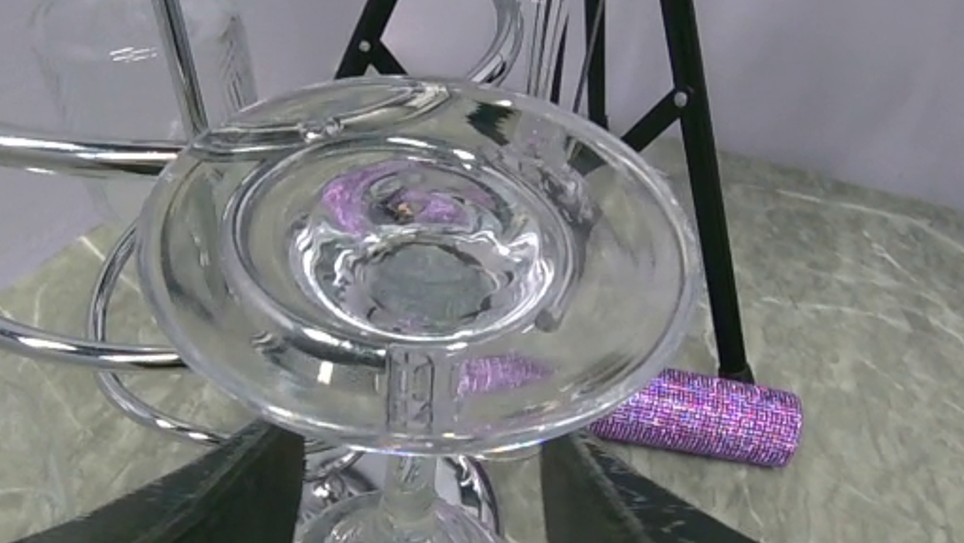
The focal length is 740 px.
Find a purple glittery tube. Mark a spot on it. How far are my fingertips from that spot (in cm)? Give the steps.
Where the fingertips would meet: at (421, 426), depth ≈ 14.9 cm
Purple glittery tube: at (687, 413), depth ≈ 34.1 cm
Forward = object depth − fingertip depth = 34.1 − 14.9 = 19.2 cm
Right of the fingertips ≈ 11.5 cm
Down from the fingertips ≈ 1.7 cm
Straight-line distance = √(forward² + right² + down²) = √(19.2² + 11.5² + 1.7²) = 22.4 cm
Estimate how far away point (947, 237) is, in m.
0.501
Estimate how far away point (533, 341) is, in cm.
8.6
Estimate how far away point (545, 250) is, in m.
0.096
